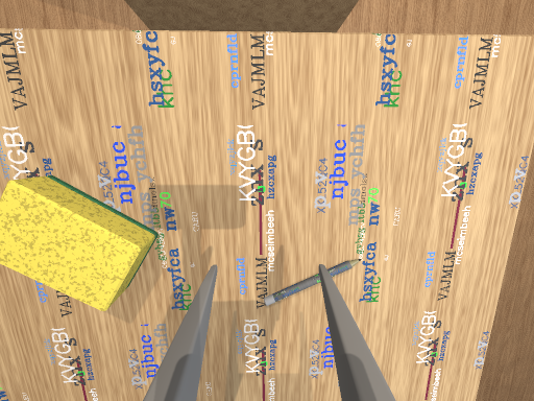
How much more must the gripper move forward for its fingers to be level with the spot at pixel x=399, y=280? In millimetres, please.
56
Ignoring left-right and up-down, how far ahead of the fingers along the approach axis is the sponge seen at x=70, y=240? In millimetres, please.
35
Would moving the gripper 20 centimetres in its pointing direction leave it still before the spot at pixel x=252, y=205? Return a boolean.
false
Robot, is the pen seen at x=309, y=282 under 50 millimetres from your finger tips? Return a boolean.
false
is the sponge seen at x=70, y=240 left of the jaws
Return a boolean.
true
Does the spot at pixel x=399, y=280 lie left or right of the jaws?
right
